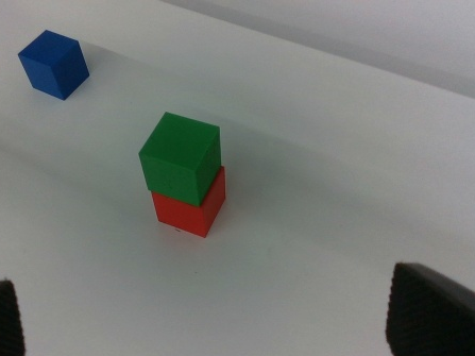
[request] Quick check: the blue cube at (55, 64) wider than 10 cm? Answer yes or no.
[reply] No.
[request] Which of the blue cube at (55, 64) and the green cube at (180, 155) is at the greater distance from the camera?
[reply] blue cube
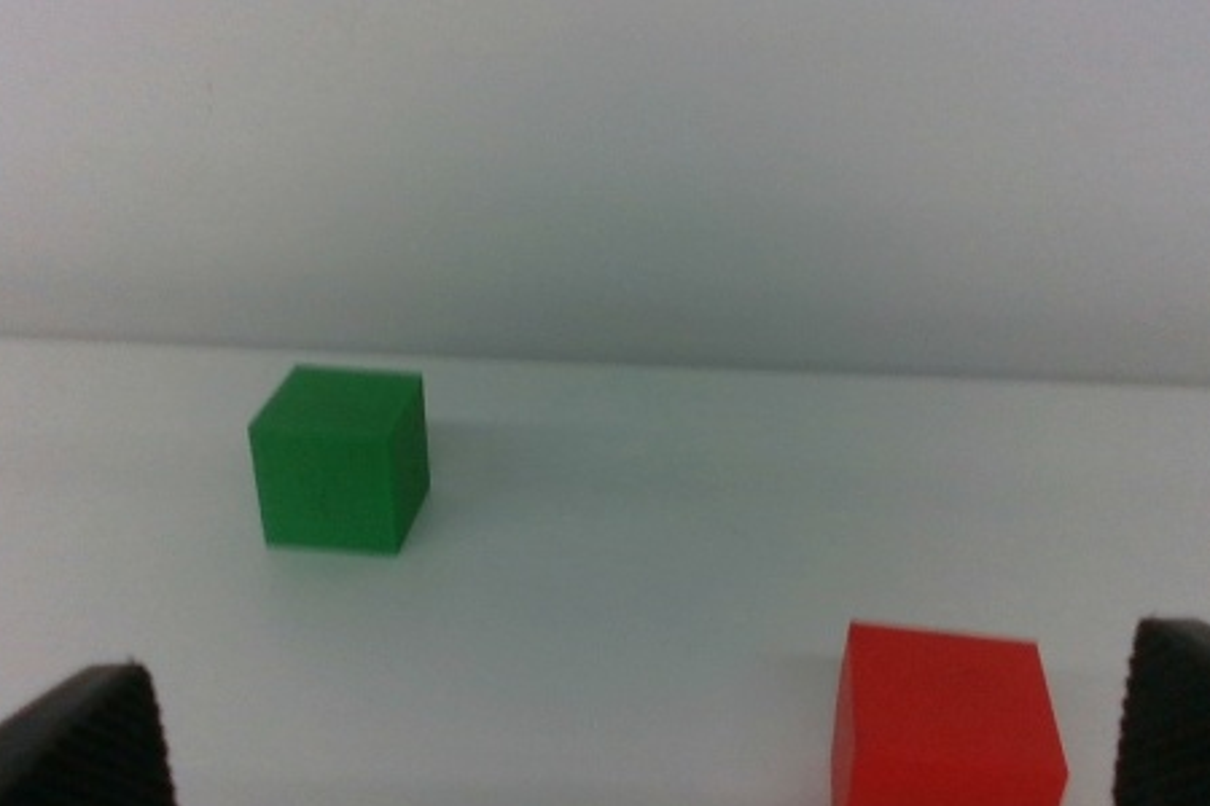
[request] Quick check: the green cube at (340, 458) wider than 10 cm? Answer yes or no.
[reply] No.
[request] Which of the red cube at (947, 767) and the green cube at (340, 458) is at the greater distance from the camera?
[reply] green cube
